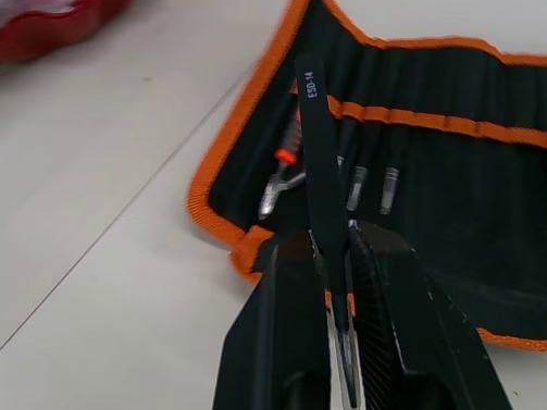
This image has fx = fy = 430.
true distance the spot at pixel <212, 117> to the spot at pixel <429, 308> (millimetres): 230
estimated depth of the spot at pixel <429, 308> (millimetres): 65
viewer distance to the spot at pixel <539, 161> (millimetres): 215
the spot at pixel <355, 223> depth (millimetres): 98
